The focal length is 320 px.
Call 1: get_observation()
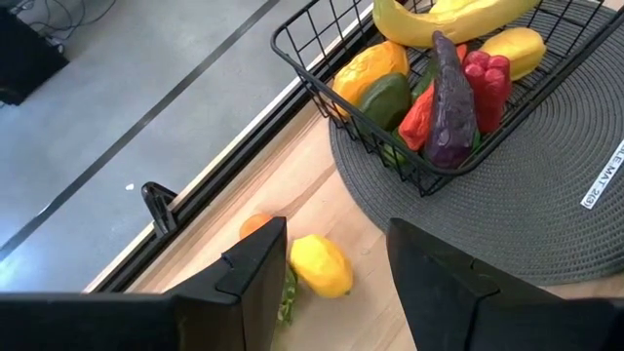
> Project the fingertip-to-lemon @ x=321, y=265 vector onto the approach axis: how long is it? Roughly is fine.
6 in
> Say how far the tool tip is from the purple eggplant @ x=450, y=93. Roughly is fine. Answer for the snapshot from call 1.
8 in
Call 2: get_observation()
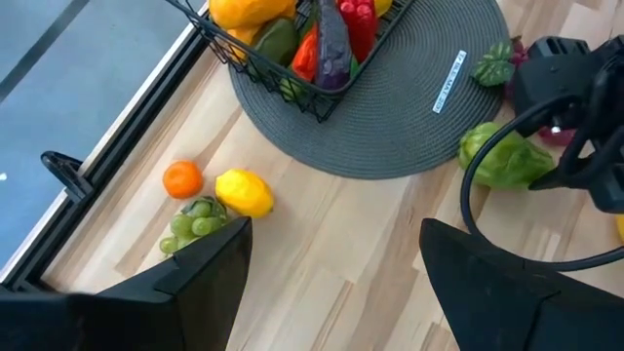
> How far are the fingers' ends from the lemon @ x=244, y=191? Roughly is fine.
9 in
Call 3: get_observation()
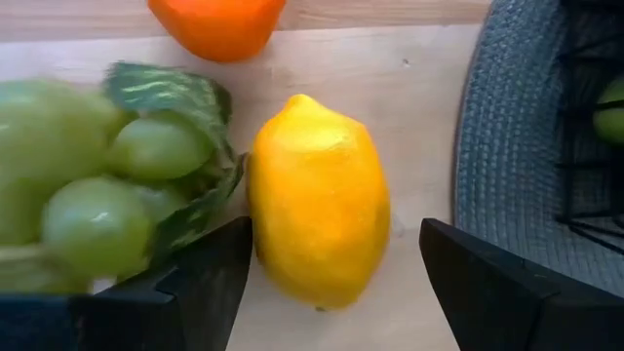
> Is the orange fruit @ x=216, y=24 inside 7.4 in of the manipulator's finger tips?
yes
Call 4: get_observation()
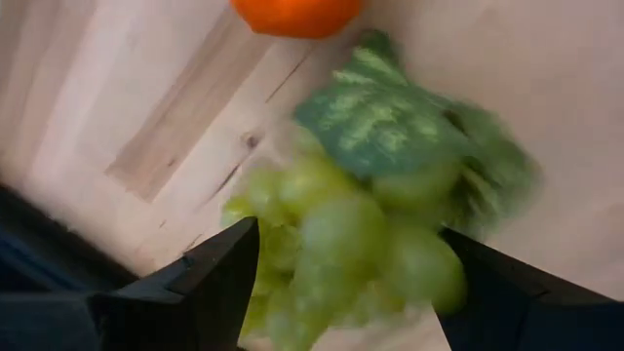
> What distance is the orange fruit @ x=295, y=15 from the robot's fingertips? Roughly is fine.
3 in
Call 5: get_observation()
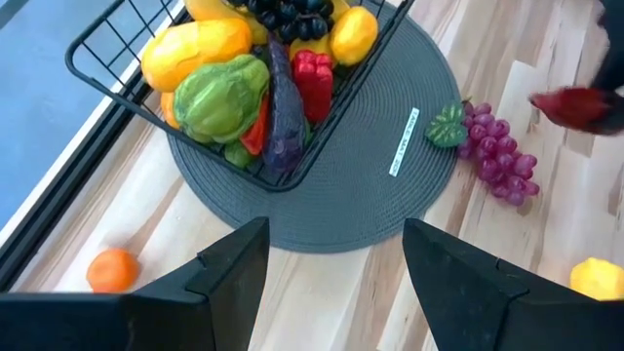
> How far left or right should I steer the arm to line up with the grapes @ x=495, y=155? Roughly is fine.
right 8 in
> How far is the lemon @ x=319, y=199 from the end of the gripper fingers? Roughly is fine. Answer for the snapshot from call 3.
1 in
